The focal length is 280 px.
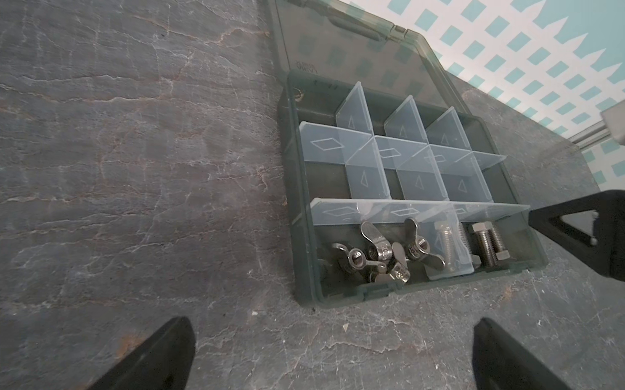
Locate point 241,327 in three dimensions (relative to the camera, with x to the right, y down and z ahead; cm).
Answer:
(-5.0, 8.7, 21.1)

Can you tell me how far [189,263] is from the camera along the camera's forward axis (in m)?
0.21

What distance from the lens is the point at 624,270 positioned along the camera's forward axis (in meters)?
0.21

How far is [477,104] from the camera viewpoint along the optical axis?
0.50 metres

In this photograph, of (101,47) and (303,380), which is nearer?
(303,380)

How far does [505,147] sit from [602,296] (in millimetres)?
259

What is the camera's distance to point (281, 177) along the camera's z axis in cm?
27.0

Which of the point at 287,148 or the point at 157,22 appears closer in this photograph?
the point at 287,148

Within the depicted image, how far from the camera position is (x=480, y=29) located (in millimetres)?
478

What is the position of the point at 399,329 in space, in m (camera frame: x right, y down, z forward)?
(0.080, 0.114, 0.260)

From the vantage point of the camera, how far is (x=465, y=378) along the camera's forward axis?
26.8 centimetres

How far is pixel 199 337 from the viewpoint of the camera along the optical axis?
19.9cm

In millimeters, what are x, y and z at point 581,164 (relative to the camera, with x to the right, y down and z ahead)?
(620, -67, 608)

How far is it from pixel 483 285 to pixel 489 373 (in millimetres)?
291

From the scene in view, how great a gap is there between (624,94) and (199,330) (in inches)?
35.03

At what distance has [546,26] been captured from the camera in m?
0.46

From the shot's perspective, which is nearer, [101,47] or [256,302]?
[256,302]

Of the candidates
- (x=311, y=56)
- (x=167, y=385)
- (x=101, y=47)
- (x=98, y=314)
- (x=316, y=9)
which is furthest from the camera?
(x=316, y=9)

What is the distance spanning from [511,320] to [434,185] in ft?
0.60

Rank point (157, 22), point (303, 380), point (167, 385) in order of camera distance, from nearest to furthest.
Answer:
point (167, 385) → point (303, 380) → point (157, 22)

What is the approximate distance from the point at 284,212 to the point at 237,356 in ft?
0.35

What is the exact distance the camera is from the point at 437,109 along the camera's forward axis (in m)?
0.35

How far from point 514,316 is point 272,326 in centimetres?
29.1
